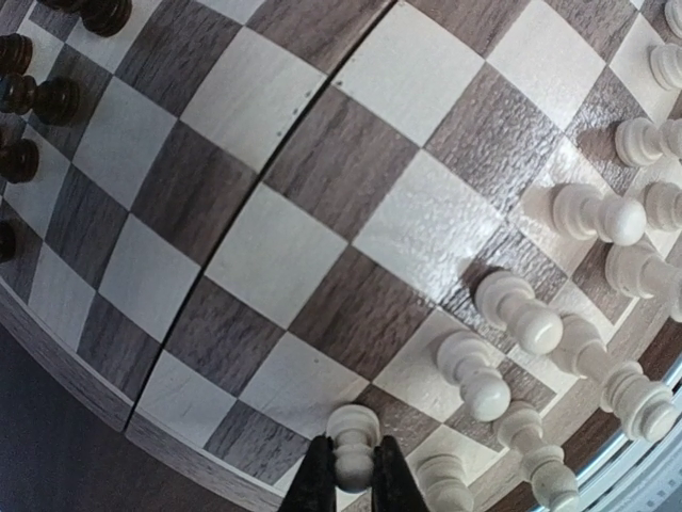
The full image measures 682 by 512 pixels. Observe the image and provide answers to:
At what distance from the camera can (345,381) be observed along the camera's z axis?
10.3cm

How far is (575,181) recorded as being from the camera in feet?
0.288

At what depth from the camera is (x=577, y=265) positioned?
0.308 ft

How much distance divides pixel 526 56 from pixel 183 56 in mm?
94

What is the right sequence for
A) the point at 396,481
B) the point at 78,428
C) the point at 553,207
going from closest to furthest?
the point at 396,481 → the point at 553,207 → the point at 78,428

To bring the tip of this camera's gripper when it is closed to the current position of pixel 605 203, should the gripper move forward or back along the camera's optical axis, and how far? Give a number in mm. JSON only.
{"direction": "back", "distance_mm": 24}

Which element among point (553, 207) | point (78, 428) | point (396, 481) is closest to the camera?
point (396, 481)

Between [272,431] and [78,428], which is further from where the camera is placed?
[78,428]

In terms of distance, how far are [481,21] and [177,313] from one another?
11.9cm

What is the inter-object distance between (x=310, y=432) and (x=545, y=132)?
11.5cm

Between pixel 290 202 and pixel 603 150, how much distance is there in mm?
92

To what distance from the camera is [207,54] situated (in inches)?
3.14

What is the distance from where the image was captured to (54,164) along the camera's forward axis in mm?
87

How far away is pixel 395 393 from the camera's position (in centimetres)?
10.4

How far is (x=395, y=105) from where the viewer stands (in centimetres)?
8.3

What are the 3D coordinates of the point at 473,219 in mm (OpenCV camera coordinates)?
(32, -13, 91)

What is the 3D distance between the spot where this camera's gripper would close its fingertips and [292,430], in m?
0.025

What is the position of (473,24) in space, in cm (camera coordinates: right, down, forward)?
(3.3, -6.4, 7.7)

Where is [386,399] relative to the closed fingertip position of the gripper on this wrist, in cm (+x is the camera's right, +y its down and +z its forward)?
(1.0, -1.2, 1.2)

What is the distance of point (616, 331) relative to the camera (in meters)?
0.100

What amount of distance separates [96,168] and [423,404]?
125mm

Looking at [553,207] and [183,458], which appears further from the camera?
[183,458]

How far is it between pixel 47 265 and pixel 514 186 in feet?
0.498

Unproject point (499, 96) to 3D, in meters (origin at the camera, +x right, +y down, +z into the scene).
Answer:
(0.039, -0.045, 0.082)

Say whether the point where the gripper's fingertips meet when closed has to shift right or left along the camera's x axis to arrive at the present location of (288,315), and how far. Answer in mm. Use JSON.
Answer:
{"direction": "left", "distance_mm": 18}

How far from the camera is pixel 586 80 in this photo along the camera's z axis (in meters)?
0.080
